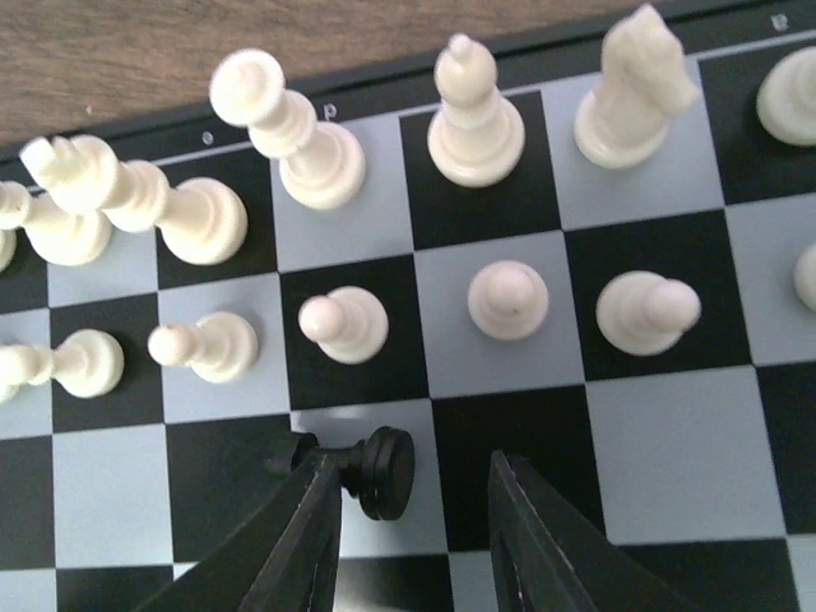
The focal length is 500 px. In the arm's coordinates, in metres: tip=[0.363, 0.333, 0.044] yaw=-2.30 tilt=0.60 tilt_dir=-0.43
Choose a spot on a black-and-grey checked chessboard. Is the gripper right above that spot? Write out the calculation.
Black-and-grey checked chessboard: at (681, 449)
Where the gripper would land: (413, 485)
Gap right in the image ≈ 0.050 m
Gap up in the image ≈ 0.007 m
Image right, in the arm's axes = (cos(yaw), sin(yaw)) = (cos(-2.30), sin(-2.30)) = (-0.666, -0.746)
Image up, in the arm's axes = (-sin(yaw), cos(yaw)) = (0.746, -0.666)
Move = gap right * image right + gap up * image up = 0.050 * (-0.666, -0.746) + 0.007 * (0.746, -0.666) = (-0.028, -0.042) m
Target = tip + move = (0.363, 0.333) + (-0.028, -0.042) = (0.335, 0.291) m
Length of the move = sqrt((-0.028)^2 + (-0.042)^2) = 0.050 m
Lined up (within 0.02 m)? 0.050 >= 0.02, so no
